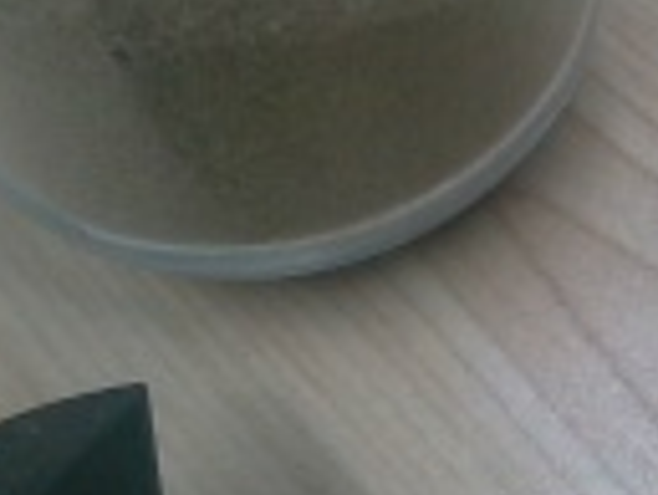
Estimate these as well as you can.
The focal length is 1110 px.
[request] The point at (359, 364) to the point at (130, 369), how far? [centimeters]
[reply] around 1.8 centimeters
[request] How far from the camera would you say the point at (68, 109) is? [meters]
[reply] around 0.073 meters
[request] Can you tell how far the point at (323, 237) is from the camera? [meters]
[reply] around 0.079 meters
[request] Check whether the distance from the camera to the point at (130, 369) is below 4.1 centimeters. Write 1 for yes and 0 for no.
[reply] 0
